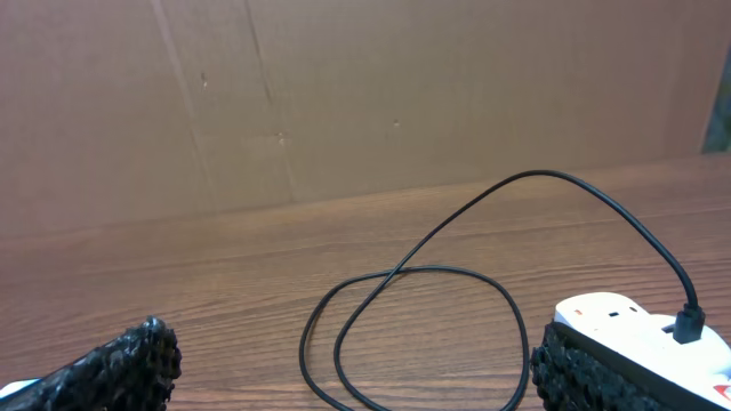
distance camera the spot at pixel <645, 265>
~380 millimeters
Check if the spot at pixel <439, 155> is closer to camera than the spot at pixel <275, 249>. Reply YES or NO.
NO
Based on this photo, what's the distance between the spot at pixel <439, 155> and the spot at pixel <645, 265>?
~319 millimeters
farther from camera: the spot at pixel <363, 304> than the spot at pixel <114, 295>? Reply YES or NO.
NO
Give me the depth of the spot at pixel <388, 312>.
~375 millimeters
What depth does the camera see the spot at pixel <423, 346> at?
~330 millimeters
